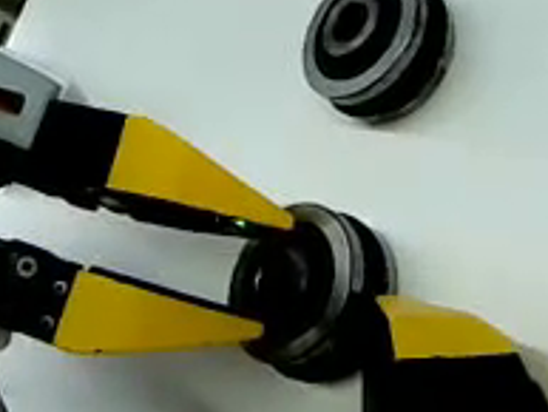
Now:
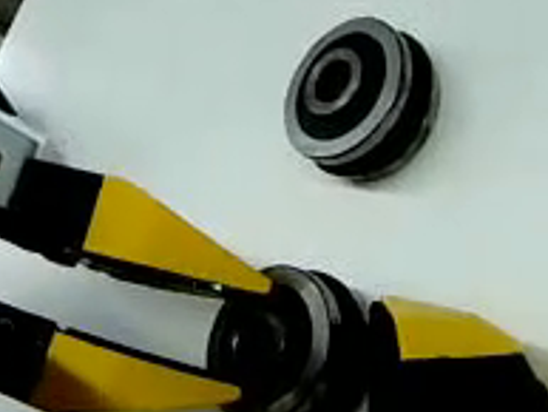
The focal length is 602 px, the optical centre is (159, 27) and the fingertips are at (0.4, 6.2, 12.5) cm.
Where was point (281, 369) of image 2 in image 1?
[303, 307]
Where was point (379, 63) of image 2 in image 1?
[394, 6]
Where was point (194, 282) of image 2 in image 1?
[217, 218]
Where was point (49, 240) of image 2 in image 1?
[71, 183]
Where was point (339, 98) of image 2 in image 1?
[355, 38]
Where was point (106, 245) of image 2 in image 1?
[130, 183]
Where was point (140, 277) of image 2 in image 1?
[163, 216]
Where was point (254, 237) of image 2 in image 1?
[275, 174]
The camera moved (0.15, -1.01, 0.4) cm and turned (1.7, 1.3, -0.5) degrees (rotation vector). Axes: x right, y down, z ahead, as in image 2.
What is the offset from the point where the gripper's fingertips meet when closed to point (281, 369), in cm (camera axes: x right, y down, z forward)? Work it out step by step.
Match in image 1: (303, 307)
Lens distortion: too large to triangulate
Depth by eye ≈ 11.7 cm
Right of the camera ≈ 2.7 cm
Down from the camera ≈ 7.6 cm
From the fingertips = (right, down, depth) - fingertips = (2.7, 7.6, 11.7) - (0.4, 6.2, 12.5) = (2.3, 1.4, -0.8) cm
Between the fingers? maybe
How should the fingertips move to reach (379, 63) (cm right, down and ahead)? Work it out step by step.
Match in image 1: (394, 6)
Lens distortion: too large to triangulate
Depth by eye ≈ 14.5 cm
Right of the camera ≈ 5.6 cm
Down from the camera ≈ 0.9 cm
From the fingertips = (right, down, depth) - fingertips = (5.6, 0.9, 14.5) - (0.4, 6.2, 12.5) = (5.2, -5.3, 2.0) cm
Between the fingers? no
